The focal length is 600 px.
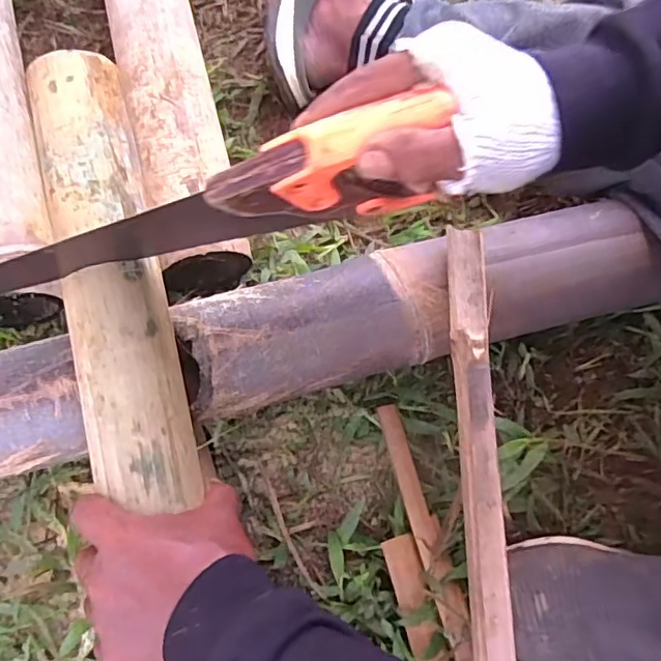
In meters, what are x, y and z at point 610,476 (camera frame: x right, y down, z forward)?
(0.250, 0.131, 0.537)

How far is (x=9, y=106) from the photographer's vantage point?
58.4 centimetres

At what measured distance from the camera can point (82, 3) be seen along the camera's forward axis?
2.430ft

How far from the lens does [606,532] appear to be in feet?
1.714

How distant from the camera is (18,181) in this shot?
55.7 cm

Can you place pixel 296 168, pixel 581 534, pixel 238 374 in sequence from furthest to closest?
pixel 581 534 > pixel 238 374 > pixel 296 168

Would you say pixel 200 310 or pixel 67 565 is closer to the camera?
pixel 200 310

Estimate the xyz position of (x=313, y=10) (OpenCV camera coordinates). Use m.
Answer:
(-0.018, -0.330, 0.620)

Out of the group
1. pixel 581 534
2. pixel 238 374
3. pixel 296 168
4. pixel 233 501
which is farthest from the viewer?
pixel 581 534

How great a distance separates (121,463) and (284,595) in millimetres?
143

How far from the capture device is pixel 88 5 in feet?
2.432

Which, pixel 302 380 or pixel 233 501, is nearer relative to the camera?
pixel 233 501

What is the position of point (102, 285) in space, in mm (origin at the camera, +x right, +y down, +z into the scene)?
(-155, -30, 407)

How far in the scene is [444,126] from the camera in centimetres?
29.8

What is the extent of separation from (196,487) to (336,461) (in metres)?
0.184

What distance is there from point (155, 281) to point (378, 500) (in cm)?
28.1

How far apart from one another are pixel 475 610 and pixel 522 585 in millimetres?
80

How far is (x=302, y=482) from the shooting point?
550 millimetres

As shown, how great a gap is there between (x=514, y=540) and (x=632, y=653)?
11.4cm

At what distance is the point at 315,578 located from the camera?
1.716 feet

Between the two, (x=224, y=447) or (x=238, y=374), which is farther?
(x=224, y=447)

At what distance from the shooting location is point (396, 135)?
29.6 centimetres

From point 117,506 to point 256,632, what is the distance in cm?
13.9
